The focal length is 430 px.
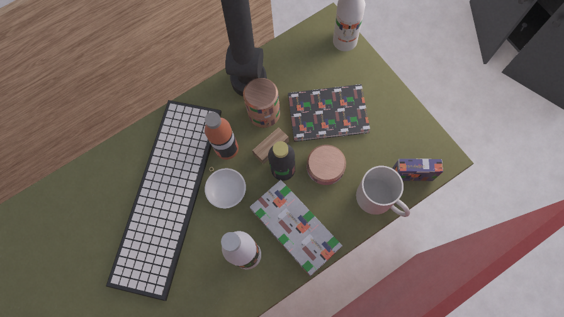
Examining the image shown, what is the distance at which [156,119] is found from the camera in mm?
1013

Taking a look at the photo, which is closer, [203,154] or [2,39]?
[203,154]

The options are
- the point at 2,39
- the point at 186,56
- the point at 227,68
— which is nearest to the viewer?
the point at 227,68

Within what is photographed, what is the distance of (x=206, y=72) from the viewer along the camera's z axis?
1670 mm

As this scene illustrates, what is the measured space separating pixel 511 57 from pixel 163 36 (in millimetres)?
1595

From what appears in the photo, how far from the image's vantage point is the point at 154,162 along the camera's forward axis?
0.962m

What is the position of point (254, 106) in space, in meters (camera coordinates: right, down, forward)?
(-0.057, -0.108, 0.893)

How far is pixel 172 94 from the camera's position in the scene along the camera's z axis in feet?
5.437

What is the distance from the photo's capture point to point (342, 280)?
173.6 centimetres

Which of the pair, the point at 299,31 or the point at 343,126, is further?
the point at 299,31

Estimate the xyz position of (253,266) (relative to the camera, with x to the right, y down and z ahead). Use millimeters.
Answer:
(-58, 226, 890)

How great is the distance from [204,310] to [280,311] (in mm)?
897

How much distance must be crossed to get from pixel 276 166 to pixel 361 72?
34.5 centimetres

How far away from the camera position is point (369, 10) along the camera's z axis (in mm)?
2126

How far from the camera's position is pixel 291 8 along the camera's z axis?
2.148 meters

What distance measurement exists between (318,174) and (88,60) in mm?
798

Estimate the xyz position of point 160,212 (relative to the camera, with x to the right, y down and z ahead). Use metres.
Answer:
(-0.264, 0.117, 0.929)

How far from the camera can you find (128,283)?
885mm

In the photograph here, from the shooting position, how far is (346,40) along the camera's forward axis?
3.297 feet

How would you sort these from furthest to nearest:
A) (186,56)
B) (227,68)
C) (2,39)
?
(186,56), (2,39), (227,68)

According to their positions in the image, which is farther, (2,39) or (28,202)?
(2,39)

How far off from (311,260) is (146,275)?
342 millimetres

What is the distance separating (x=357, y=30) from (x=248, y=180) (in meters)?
0.423
